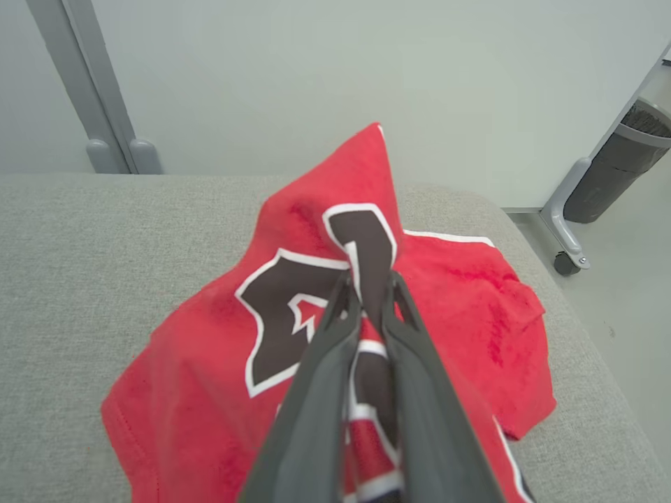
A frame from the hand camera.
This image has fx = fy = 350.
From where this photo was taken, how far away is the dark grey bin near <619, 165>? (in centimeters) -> 81.4
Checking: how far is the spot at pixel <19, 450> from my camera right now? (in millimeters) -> 193
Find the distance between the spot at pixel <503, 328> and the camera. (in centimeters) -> 24.3
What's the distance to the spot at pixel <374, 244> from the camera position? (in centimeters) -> 10.2
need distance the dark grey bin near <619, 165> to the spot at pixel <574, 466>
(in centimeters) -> 88.5
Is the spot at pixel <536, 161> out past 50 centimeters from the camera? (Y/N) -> Y.
